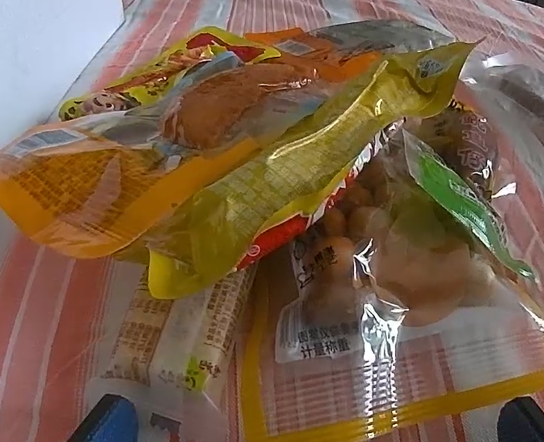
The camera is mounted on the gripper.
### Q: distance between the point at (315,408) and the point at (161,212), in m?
0.059 m.

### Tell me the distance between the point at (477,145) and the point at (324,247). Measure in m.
0.087 m.

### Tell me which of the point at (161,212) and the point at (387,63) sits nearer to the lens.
The point at (161,212).

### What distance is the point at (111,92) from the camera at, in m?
0.209 m.

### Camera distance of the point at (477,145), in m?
0.156 m.

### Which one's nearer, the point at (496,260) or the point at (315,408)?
The point at (315,408).

